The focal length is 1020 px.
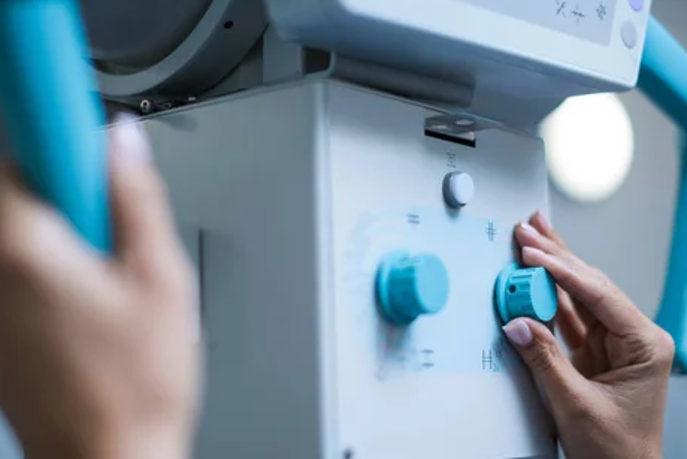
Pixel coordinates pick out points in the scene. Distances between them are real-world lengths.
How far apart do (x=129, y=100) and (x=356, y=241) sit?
0.65 feet

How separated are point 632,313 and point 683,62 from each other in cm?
19

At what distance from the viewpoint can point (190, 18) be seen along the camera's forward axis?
581 mm

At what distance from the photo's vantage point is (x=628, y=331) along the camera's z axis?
700 mm

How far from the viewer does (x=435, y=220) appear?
1.86 ft

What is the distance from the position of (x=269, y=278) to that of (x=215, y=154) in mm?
81

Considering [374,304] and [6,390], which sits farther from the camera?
[374,304]

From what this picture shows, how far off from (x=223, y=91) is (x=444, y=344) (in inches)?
7.8

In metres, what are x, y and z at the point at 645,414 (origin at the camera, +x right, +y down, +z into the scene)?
(0.21, 0.13, 0.71)

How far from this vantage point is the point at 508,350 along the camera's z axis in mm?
604

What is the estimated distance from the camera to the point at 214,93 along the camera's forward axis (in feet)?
2.01

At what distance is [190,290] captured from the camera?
1.36 ft

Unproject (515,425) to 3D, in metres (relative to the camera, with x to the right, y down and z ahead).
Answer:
(0.10, 0.12, 0.60)

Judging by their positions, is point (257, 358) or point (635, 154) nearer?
point (257, 358)

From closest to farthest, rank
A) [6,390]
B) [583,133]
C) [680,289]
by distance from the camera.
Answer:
[6,390], [680,289], [583,133]

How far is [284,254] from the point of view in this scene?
0.51 metres

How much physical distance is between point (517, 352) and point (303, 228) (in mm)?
180

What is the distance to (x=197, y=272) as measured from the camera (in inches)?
21.3

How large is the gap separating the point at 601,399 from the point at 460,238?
0.17 metres

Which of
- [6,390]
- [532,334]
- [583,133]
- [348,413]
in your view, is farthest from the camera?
[583,133]

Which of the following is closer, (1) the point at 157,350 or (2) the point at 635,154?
(1) the point at 157,350

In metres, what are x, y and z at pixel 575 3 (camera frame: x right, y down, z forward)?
(0.13, -0.13, 0.59)

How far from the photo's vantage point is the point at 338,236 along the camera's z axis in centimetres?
50
